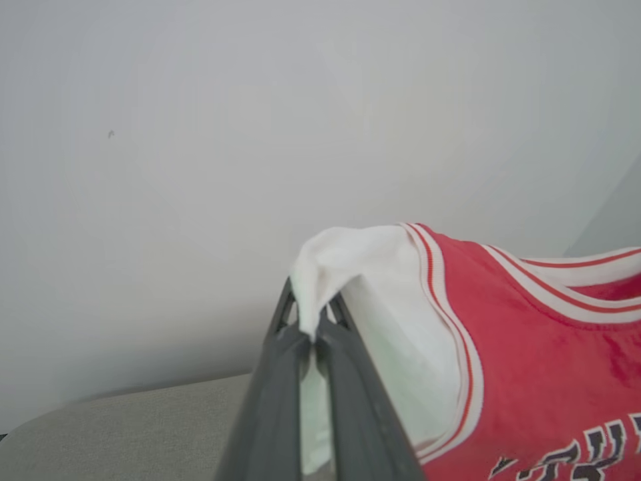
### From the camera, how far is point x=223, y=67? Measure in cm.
30.9 centimeters

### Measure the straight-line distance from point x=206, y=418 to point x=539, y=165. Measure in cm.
56.1 centimeters

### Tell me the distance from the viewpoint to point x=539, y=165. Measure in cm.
44.4 centimeters

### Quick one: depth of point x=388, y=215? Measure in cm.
45.3 centimeters

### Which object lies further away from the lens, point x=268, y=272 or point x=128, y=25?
Point x=268, y=272

